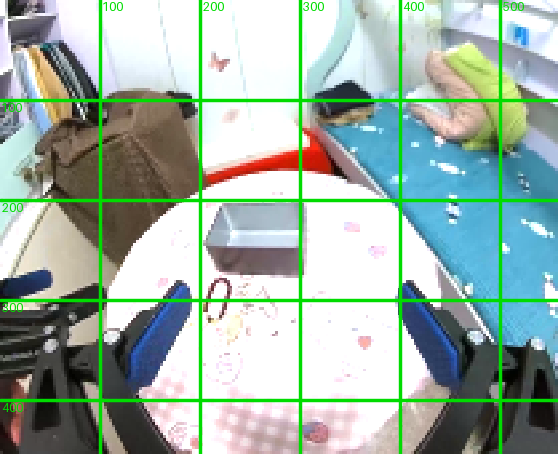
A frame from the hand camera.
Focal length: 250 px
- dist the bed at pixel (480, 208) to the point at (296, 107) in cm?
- 121.4 centimeters
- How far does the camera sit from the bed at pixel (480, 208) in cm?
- 73.6 centimeters
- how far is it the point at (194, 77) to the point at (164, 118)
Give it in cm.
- 53.8 centimeters
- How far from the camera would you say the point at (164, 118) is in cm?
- 88.4 centimeters
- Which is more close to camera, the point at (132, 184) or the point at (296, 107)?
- the point at (132, 184)
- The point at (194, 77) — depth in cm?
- 122.0 centimeters
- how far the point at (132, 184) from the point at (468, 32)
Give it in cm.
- 211.3 centimeters
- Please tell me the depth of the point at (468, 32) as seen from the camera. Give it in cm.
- 95.0 centimeters
